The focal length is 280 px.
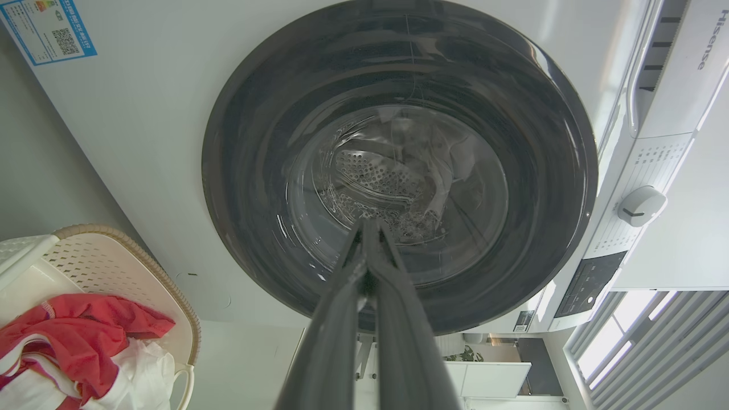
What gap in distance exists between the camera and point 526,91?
0.27 m

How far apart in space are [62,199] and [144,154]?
0.487 feet

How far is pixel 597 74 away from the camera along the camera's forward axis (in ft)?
0.91

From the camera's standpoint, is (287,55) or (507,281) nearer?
(287,55)

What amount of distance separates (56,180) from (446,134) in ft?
1.81

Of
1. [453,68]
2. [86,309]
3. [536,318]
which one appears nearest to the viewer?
[453,68]

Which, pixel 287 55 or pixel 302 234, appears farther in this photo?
pixel 302 234

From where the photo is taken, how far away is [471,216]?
0.40 meters

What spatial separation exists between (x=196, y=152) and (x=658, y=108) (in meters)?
0.57

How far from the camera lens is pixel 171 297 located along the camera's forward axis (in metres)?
0.42

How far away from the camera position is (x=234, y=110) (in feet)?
1.03

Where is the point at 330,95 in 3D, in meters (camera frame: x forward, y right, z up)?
(0.313, -0.040, 0.137)

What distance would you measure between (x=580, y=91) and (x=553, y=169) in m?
0.08

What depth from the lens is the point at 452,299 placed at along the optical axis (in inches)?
17.99

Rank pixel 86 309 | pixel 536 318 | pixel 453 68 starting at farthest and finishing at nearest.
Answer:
pixel 536 318
pixel 86 309
pixel 453 68

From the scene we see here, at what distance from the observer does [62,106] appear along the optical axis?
36.5 cm

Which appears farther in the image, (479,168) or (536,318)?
(536,318)

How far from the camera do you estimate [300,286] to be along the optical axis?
46.7cm

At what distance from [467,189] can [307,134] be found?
8.97 inches

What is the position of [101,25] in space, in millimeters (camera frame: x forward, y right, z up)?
(302, -308, 223)

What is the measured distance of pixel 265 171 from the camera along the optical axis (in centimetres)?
37.1

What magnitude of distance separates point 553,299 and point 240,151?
576 mm

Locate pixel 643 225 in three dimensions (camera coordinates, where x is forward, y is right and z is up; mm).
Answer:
(379, 394, -12)
